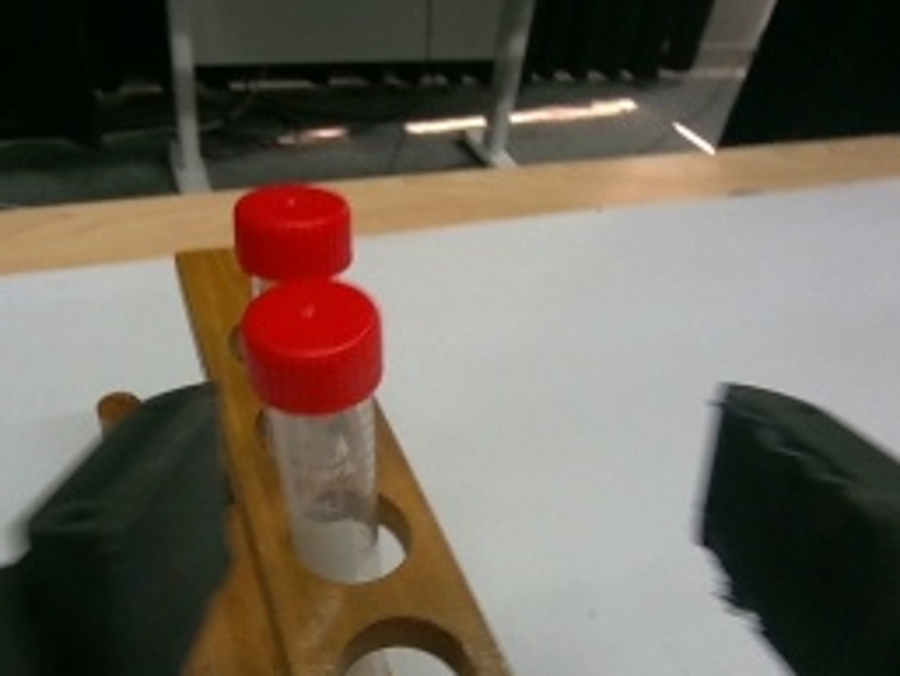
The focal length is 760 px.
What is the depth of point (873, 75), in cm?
127.1
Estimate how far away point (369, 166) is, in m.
1.808
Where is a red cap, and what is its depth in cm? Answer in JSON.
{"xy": [309, 323], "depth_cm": 11.0}
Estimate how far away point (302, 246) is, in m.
0.130
